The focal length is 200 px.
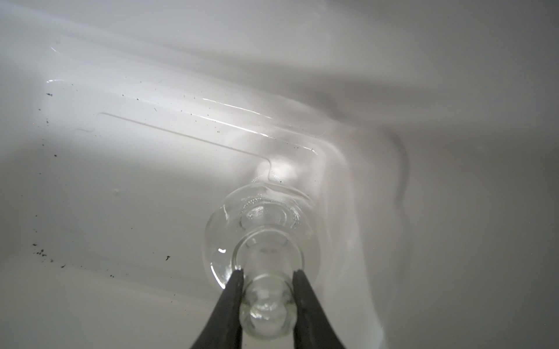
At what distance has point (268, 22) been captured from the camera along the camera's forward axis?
0.17 metres

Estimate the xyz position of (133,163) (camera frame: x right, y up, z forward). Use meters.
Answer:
(-0.133, 0.006, 0.193)

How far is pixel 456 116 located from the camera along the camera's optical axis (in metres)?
0.19

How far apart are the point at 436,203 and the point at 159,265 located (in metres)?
0.29

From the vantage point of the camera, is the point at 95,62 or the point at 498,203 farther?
the point at 498,203

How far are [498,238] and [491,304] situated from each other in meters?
0.07

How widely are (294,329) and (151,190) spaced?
17.8 cm

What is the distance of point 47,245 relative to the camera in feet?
0.67

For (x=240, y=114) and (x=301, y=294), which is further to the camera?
(x=240, y=114)

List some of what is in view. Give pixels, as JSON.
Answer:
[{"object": "small glass flask", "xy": [259, 235]}]

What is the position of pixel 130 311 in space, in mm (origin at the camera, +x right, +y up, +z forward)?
(-151, -145, 214)

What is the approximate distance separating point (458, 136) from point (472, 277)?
0.14m

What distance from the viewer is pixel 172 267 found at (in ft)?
0.68

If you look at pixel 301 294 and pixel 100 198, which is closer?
pixel 301 294

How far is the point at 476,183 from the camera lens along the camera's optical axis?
19.8 cm

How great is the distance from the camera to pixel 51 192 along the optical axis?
0.645ft

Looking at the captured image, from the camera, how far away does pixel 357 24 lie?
177 mm

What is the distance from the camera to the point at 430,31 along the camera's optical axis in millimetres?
180
